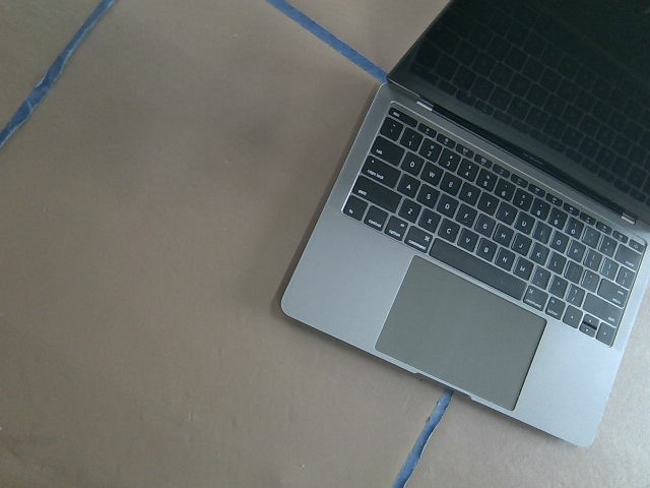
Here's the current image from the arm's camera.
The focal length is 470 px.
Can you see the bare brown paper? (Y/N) Y
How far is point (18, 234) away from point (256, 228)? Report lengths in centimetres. Straight line: 17.1 cm.
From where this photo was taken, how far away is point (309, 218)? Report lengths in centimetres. I'd say 38.7 cm.
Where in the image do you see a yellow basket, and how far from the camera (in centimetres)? I can't answer that: there isn't a yellow basket in the photo.
